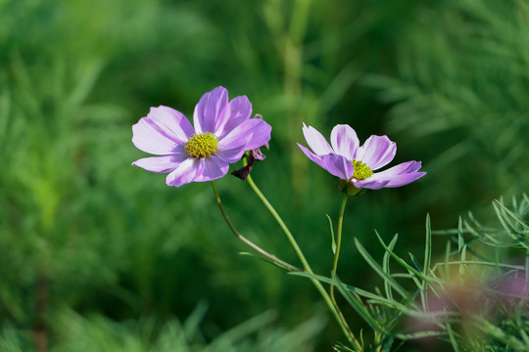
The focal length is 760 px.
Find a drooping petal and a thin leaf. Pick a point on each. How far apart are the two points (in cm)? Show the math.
Drooping petal: at (397, 175), depth ≈ 40.0 cm
Thin leaf: at (387, 267), depth ≈ 39.6 cm
Difference in the image plane ≈ 4.8 cm
Depth difference = 40.0 - 39.6 = 0.4 cm
Straight-line distance = √(difference in the image plane² + depth difference²) = √(4.8² + 0.4²) = 4.8 cm
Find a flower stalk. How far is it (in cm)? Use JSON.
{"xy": [306, 265], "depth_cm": 38.8}
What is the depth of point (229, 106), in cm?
43.9
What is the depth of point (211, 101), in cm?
45.0
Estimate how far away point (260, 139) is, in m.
0.393
